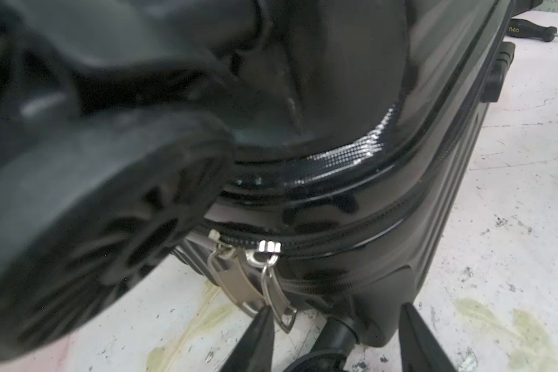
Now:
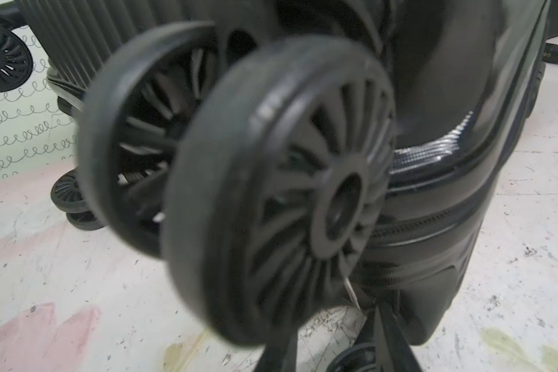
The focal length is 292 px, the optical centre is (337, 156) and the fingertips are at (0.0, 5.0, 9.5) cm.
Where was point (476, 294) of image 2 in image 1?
[450, 267]
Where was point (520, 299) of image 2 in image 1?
[492, 268]
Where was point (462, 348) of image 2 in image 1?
[438, 320]
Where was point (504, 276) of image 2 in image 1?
[477, 248]
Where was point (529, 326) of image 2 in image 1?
[500, 292]
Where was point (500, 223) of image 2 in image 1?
[473, 197]
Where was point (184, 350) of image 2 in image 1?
[167, 353]
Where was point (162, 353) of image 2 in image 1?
[145, 358]
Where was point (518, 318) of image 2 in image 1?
[491, 286]
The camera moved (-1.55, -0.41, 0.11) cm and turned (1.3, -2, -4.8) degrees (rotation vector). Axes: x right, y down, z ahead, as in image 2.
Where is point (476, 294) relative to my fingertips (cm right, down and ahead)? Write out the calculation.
Same point in image 1: (450, 267)
Lens distortion: small
Without the rotation = (450, 267) rotated by (-1.3, 2, 4.8) degrees = (453, 286)
Disparity in x = 453 − 476 = -23 px
Pixels from centre = 453 − 337 = 116 px
Depth = (focal length × move right − pixels from centre × move ahead) / disparity = (292 × (-1.55) − 116 × 0.11) / (-23) = (-452.6 − 12.76) / (-23) = -465.36 / (-23) = 20.2 cm
Right of the camera ≈ 9.7 cm
Down from the camera ≈ 9.1 cm
Offset = (right, down, depth) − fingertips = (9.7, 9.1, 20.2) − (0.0, 5.0, 9.5) = (9.7, 4.1, 10.7) cm
Between the fingers? no
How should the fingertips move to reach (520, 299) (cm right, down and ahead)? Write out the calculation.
Same point in image 1: (492, 268)
Lens distortion: small
Without the rotation = (492, 268) rotated by (-1.3, 2, 4.8) degrees = (496, 291)
Disparity in x = 496 − 520 = -24 px
Pixels from centre = 496 − 337 = 159 px
Depth = (focal length × move right − pixels from centre × move ahead) / disparity = (292 × (-1.55) − 159 × 0.11) / (-24) = (-452.6 − 17.49) / (-24) = -470.09 / (-24) = 19.6 cm
Right of the camera ≈ 12.3 cm
Down from the camera ≈ 9.1 cm
Offset = (right, down, depth) − fingertips = (12.3, 9.1, 19.6) − (0.0, 5.0, 9.5) = (12.3, 4.1, 10.1) cm
Between the fingers? no
